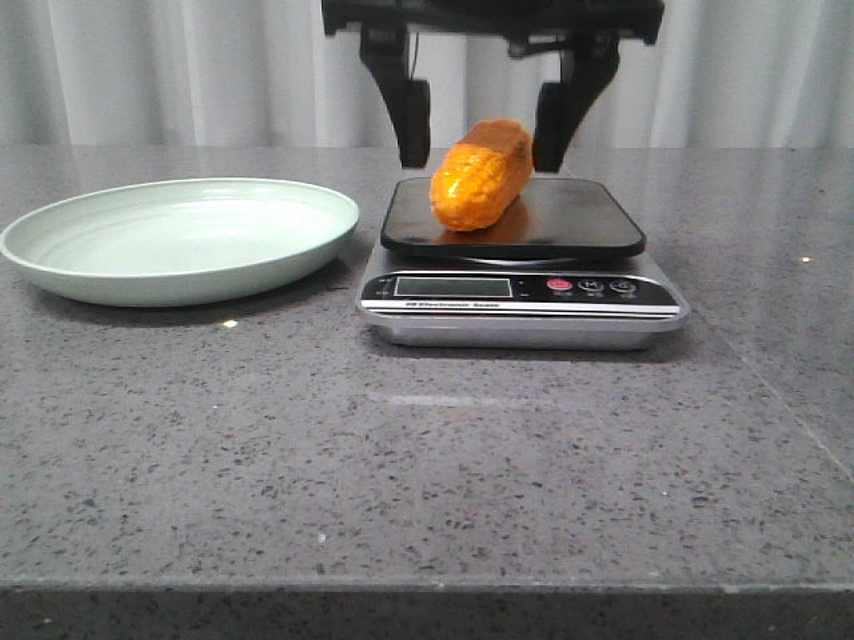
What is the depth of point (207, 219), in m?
0.471
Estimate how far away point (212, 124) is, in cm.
75.8
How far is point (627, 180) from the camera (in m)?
0.837
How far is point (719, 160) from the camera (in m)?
0.832
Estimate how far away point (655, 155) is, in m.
0.765
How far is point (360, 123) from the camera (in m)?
0.795
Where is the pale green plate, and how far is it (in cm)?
(110, 247), 42.5 cm
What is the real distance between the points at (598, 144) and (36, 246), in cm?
64.5
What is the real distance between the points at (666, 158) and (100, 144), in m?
0.661
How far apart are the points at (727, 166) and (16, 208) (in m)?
0.889
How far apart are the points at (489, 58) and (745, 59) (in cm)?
30.8
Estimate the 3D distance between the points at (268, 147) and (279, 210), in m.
0.402
